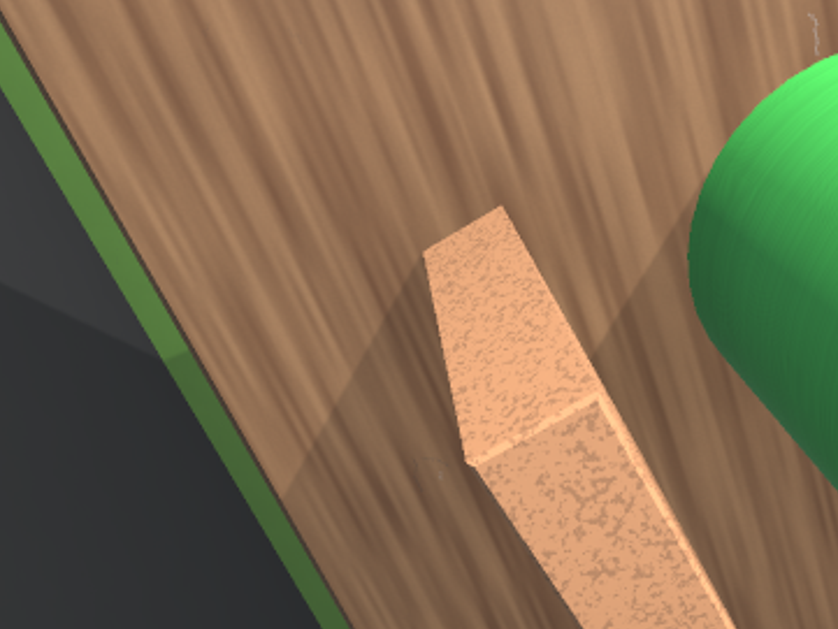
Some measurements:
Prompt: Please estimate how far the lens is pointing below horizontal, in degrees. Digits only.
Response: 69

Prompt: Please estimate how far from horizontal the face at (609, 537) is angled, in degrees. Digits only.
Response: 0

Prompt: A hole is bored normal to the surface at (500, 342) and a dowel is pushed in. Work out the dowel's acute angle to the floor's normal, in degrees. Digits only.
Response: 90

